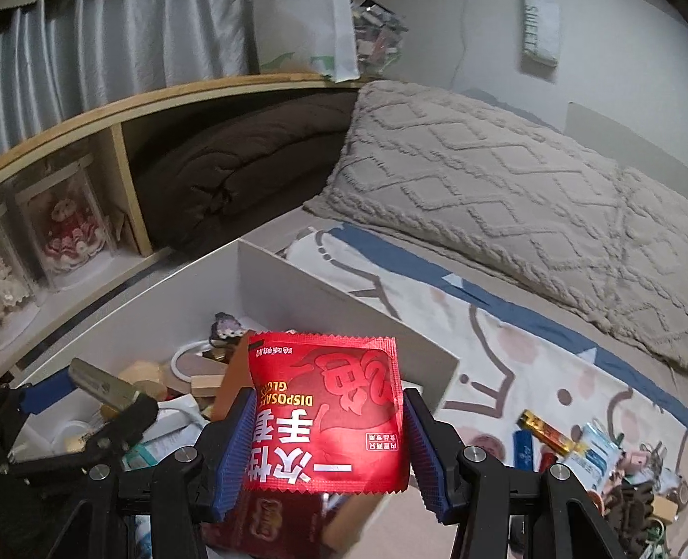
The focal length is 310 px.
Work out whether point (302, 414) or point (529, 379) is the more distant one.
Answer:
point (529, 379)
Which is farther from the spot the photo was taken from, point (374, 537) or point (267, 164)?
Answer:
point (267, 164)
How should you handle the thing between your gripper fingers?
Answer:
Hold it with a light, steady grip so the thin wrapper doesn't tear or slip.
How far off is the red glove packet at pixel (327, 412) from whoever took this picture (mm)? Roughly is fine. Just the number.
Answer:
97
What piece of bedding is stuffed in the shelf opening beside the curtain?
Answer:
A dark brown quilt or blanket
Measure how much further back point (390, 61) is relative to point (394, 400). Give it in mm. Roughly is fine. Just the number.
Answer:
632
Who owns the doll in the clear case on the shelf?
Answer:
I can't tell from the photo who owns it.
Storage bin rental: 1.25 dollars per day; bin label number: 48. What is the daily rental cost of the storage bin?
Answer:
1.25 dollars per day
